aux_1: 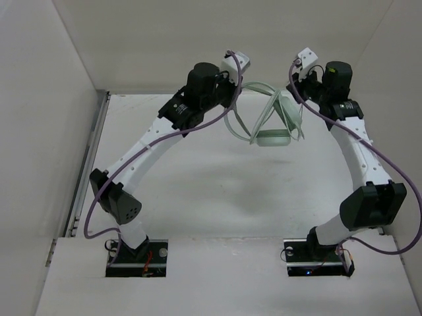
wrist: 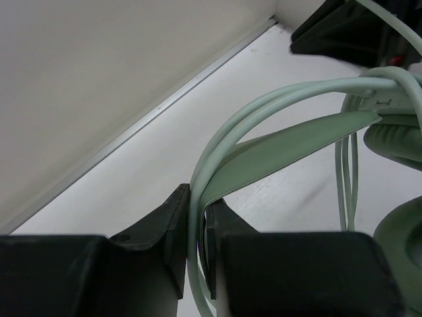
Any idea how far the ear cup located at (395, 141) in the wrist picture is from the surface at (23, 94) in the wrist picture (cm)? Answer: 50.1
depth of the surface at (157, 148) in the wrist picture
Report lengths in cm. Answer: 58.4
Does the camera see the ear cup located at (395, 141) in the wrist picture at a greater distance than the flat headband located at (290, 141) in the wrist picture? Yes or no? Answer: Yes
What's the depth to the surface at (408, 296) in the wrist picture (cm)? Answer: 14.8
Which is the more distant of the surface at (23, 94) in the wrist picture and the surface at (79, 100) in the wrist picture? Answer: surface at (79, 100) in the wrist picture
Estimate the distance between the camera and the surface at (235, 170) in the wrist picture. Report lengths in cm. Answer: 11.7
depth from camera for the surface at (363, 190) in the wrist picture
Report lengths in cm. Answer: 49.8
